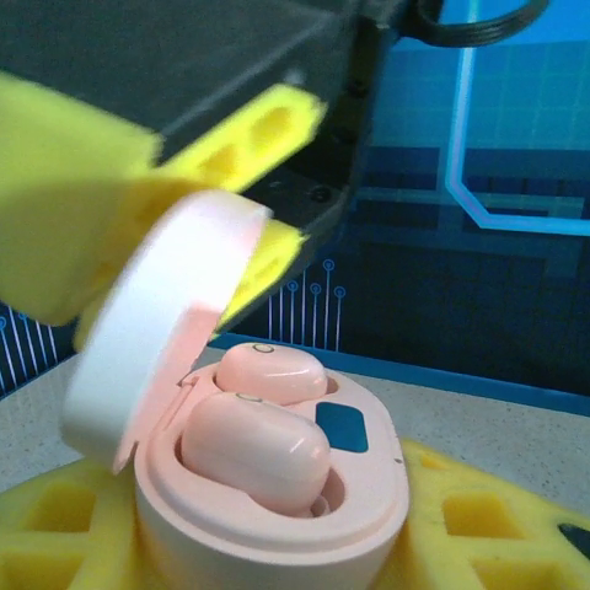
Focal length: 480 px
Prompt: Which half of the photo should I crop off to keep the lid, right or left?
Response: Right.

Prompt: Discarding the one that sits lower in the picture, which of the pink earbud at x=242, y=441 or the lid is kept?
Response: The lid.

